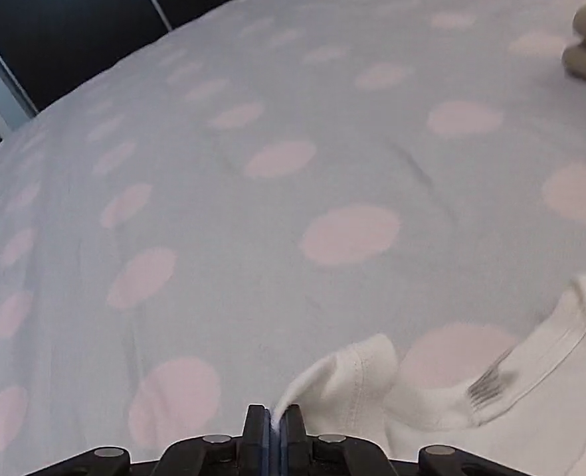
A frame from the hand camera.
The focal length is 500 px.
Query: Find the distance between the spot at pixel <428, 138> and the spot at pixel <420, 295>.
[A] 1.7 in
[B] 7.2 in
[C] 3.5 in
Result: B
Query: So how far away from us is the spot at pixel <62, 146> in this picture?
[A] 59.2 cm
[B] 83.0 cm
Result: B
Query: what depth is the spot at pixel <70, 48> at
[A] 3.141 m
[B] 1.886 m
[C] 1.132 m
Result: B
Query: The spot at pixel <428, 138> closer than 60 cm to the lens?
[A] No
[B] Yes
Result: B
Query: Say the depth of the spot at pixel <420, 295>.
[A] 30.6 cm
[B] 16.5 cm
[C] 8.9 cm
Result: A
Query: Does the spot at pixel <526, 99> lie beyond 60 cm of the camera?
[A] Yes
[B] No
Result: B
